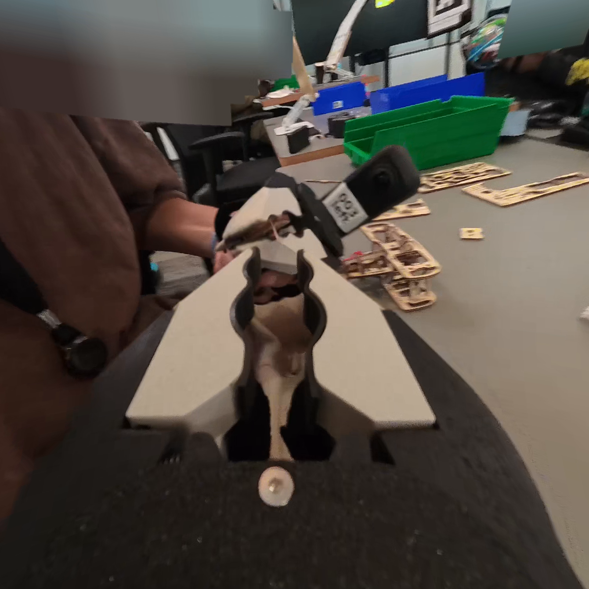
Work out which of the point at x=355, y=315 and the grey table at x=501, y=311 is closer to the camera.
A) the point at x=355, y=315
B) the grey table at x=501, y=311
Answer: A
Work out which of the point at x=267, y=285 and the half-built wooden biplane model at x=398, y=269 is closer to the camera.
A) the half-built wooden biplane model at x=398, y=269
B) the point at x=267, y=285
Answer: B
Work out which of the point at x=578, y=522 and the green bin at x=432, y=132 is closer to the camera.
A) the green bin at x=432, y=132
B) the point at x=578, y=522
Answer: B
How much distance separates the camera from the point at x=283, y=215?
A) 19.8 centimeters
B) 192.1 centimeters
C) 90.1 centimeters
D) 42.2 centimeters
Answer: A
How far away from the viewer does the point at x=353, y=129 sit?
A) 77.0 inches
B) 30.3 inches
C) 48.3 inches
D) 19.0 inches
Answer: B
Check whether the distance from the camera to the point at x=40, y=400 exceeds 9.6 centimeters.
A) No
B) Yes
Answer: B
